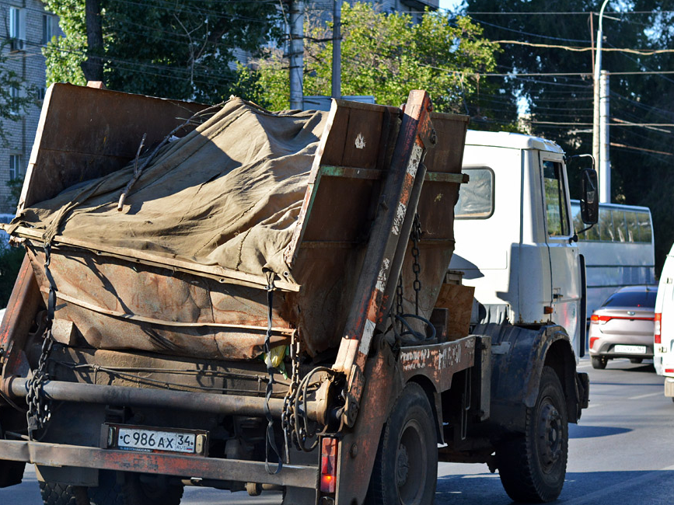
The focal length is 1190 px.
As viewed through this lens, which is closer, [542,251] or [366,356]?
[366,356]

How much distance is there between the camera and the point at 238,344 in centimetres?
628

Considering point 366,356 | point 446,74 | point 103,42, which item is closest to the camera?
point 366,356

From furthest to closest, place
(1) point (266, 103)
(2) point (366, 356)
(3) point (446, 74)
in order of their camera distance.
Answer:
(3) point (446, 74)
(1) point (266, 103)
(2) point (366, 356)

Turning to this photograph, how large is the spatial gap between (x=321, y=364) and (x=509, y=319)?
3.02m

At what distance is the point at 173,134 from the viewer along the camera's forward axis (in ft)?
25.1

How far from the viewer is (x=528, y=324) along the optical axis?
9031 millimetres

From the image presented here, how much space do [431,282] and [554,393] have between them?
205cm

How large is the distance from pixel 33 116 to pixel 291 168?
142ft

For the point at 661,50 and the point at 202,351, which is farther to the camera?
the point at 661,50

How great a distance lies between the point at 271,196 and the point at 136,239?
0.77 m

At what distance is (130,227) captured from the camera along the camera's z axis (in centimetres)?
649

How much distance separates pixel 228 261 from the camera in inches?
245

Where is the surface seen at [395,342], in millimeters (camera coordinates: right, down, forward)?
(314, 484, 6429)

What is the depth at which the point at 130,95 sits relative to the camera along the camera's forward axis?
7481 millimetres

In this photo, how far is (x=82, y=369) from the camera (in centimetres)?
669

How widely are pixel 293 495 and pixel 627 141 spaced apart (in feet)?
181

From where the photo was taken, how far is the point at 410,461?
6825 millimetres

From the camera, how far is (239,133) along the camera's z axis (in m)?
7.29

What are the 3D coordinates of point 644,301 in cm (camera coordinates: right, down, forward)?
(570, 90, 2221)

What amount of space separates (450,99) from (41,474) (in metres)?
41.4

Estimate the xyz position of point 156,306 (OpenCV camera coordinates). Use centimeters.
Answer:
(-97, 29, 641)

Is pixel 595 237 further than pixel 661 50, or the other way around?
pixel 661 50
